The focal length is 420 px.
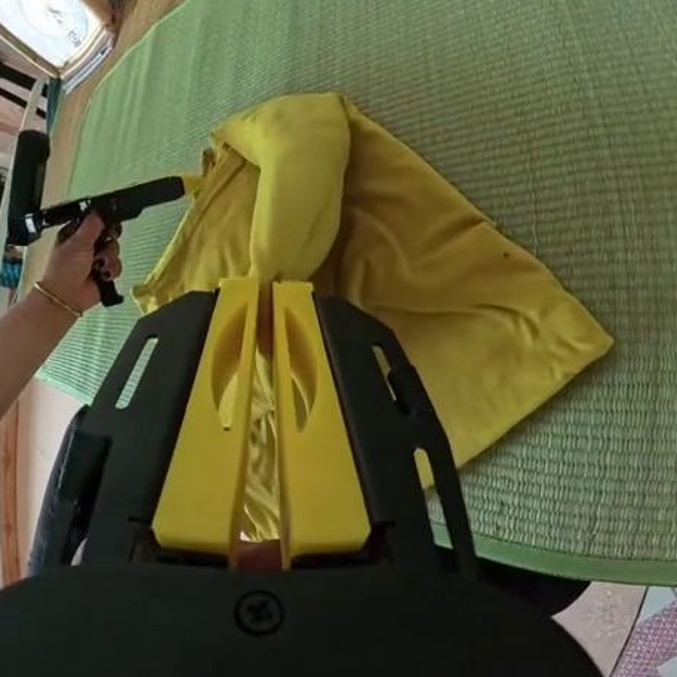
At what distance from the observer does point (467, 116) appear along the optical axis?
0.25 m

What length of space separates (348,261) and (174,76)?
0.43 meters

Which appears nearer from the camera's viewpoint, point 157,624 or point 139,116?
point 157,624

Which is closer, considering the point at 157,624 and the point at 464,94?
the point at 157,624

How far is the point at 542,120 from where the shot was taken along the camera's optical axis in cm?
21.9

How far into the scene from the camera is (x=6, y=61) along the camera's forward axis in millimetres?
779

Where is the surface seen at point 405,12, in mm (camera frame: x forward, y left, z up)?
(272, -66, 258)

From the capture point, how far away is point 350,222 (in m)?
0.28

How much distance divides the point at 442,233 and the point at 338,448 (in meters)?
0.20

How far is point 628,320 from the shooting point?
193 millimetres

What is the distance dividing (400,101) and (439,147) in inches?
2.02

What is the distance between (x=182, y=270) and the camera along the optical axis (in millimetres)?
386

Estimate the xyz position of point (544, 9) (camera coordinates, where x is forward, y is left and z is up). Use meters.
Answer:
(0.212, -0.152, 0.213)

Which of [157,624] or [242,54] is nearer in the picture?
[157,624]

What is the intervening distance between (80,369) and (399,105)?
551mm

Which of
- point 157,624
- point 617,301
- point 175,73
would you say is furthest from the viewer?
point 175,73

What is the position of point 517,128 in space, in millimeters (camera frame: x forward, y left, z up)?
(228, -116, 125)

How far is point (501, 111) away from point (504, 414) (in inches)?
7.18

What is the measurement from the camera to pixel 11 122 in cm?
127.9

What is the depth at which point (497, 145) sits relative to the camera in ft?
0.78

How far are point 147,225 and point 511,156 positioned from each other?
0.42m

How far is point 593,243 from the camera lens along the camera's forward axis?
0.671 feet

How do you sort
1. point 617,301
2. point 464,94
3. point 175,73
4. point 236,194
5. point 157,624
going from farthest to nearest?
point 175,73, point 236,194, point 464,94, point 617,301, point 157,624
